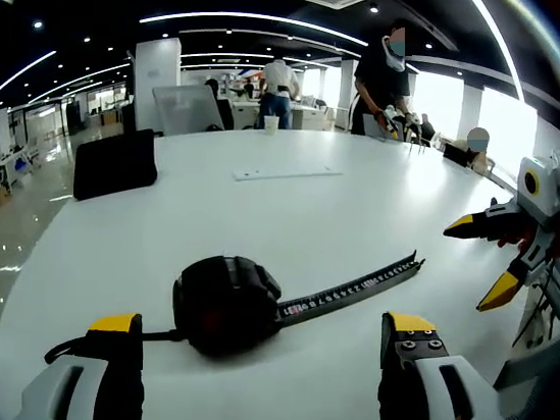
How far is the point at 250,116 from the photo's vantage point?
2.730 metres

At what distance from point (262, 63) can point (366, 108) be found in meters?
5.392

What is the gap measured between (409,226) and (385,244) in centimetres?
10.4

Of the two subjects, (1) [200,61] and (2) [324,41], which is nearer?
(2) [324,41]

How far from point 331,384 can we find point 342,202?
0.351 metres

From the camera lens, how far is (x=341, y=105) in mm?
5448

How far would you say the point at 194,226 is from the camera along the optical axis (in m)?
0.319

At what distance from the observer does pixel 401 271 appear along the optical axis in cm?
25.4

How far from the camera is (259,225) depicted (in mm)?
339

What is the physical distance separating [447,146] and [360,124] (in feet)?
2.769

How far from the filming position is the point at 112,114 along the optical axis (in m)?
3.705

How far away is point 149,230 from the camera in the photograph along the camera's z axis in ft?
0.973

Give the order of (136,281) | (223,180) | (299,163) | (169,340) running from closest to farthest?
(169,340), (136,281), (223,180), (299,163)

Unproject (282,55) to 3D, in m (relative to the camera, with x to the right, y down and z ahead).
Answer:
(0.116, -4.386, 4.951)

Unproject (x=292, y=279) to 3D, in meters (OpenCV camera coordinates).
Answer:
(0.015, 0.084, 0.249)

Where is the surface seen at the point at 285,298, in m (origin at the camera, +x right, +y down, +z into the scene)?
(0.006, 0.098, 0.225)

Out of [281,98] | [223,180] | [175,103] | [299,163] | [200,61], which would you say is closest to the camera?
[223,180]

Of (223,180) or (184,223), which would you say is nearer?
(184,223)

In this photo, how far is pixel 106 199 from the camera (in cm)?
36.5

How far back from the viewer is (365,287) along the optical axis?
0.231m

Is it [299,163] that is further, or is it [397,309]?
[299,163]

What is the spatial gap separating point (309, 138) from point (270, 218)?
73.3 centimetres

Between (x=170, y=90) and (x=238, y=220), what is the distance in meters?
1.069
